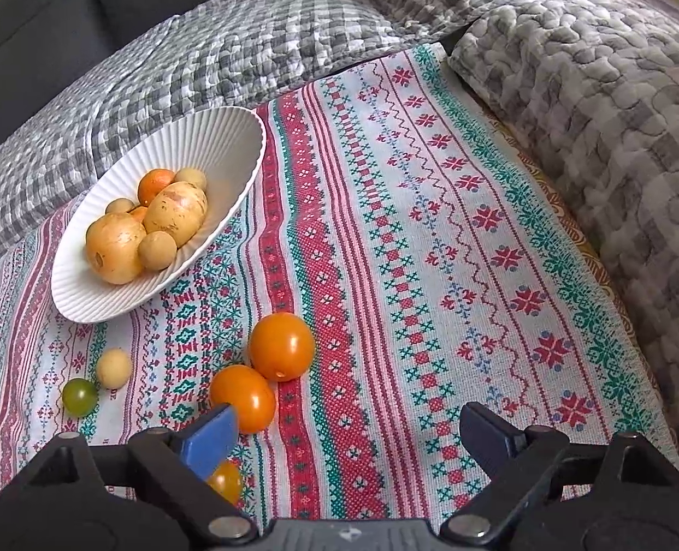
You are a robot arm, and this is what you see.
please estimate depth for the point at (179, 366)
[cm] 23.3
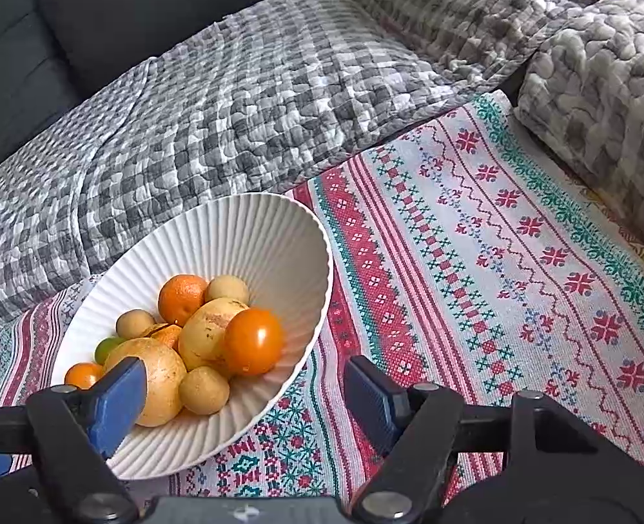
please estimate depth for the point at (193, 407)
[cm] 23.5
